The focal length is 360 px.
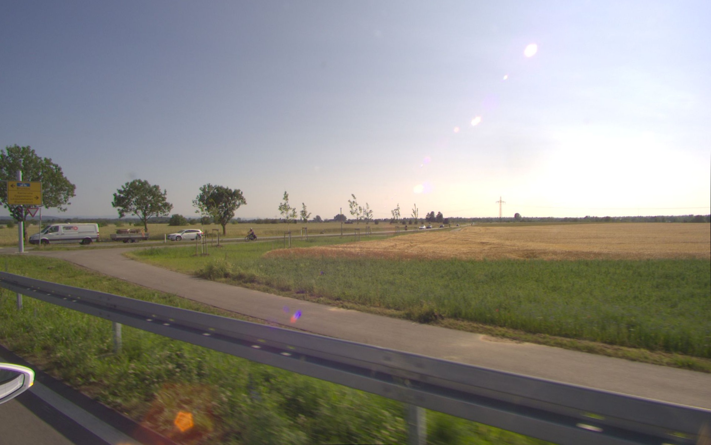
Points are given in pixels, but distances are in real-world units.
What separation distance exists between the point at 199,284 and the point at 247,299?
4.17 m

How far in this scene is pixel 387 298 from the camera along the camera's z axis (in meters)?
14.6

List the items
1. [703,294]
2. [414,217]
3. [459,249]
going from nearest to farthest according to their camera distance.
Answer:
[703,294] → [459,249] → [414,217]

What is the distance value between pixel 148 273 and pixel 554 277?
2245cm

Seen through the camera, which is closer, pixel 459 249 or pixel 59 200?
pixel 459 249

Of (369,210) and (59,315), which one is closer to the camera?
(59,315)

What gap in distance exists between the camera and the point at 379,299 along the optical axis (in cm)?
1438

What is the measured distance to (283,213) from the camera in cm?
3646

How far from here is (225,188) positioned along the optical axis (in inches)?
2783

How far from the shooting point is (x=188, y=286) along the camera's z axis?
669 inches

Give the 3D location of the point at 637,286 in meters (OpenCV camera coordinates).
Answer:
(14.04, 2.73, 18.16)

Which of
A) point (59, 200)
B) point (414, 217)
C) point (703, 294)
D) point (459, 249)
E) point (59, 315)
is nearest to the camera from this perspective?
point (59, 315)

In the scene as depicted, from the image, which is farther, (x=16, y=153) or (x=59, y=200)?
(x=59, y=200)

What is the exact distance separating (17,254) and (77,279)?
41.3 ft

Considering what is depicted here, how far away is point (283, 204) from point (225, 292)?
21.7 m

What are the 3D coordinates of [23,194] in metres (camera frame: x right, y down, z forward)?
(-25.83, -2.56, 28.20)

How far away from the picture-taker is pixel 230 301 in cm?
1437

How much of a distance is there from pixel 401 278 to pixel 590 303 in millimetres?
8367

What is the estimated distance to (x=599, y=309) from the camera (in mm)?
12552

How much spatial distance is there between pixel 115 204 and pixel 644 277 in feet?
214

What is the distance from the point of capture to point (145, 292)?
14.9 m

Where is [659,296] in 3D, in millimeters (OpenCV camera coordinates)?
(12664, 2684, 15170)

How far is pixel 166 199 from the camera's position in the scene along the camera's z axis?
205 ft
